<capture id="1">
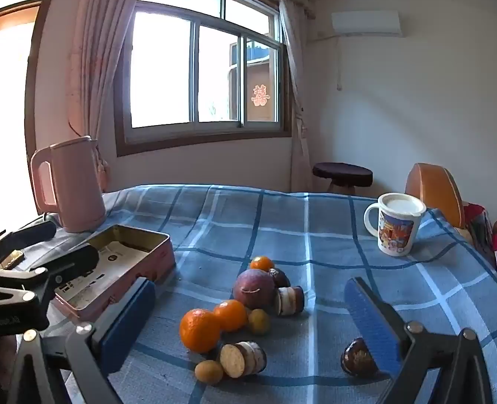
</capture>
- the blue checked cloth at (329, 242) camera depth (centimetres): 42
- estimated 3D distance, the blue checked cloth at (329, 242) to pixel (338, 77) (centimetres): 250
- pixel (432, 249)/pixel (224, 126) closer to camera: pixel (432, 249)
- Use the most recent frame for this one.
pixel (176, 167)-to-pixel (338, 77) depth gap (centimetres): 70
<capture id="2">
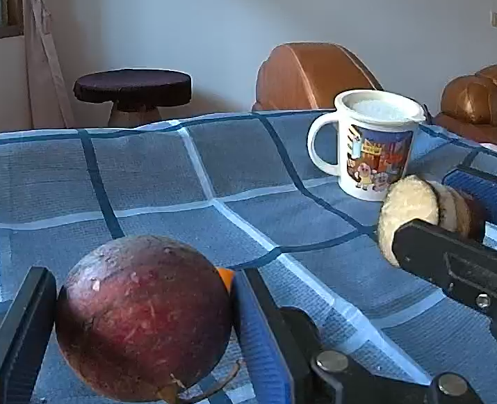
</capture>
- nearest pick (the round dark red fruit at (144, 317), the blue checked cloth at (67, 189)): round dark red fruit
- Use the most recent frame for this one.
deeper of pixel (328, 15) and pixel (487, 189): pixel (328, 15)
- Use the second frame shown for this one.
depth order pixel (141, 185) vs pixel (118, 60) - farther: pixel (118, 60)
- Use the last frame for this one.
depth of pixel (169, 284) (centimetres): 11
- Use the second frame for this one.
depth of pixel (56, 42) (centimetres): 236
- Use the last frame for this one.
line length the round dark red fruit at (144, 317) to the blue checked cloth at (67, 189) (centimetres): 30
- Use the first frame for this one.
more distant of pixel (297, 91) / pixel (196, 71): pixel (297, 91)
